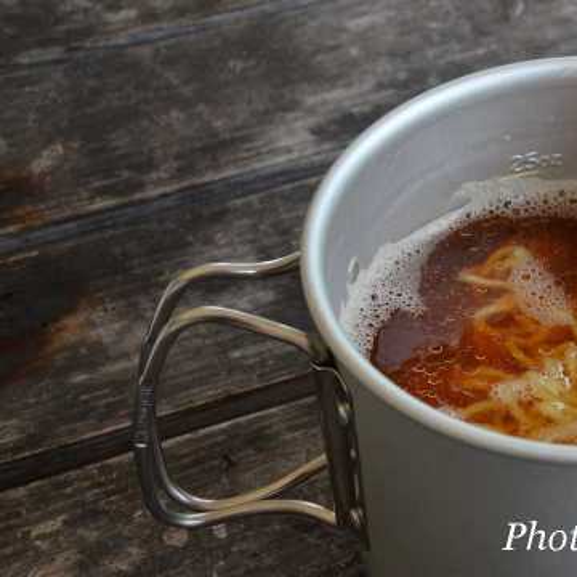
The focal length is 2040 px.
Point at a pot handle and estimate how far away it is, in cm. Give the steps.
Position in the image: (255, 497)
Opposite edges: (172, 282), (364, 542)
Span in pixels = √((364 − 172)² + (542 − 282)²) = 323 px
Real span ≈ 7.0 cm
Depth = focal length × real span / span in pixels = 2040 × 7.0 / 323 = 44.2 cm
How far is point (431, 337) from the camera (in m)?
0.460
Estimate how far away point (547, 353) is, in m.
0.450
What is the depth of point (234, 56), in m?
0.645
